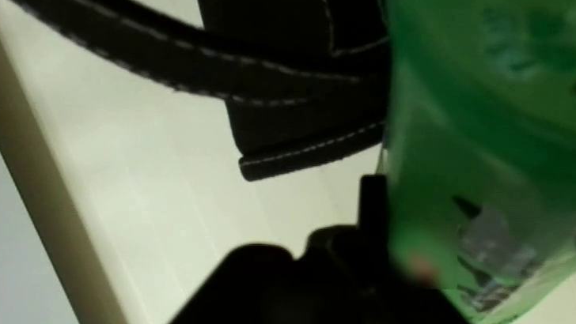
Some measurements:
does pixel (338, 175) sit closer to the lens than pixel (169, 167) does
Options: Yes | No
Yes
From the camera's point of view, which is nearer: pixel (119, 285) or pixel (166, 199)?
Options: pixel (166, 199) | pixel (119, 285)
pixel (166, 199)
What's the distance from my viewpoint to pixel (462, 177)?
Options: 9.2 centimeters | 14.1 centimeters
9.2 centimeters
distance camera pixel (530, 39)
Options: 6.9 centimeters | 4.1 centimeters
6.9 centimeters
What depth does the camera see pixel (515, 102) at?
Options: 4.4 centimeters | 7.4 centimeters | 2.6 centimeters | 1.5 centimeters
7.4 centimeters
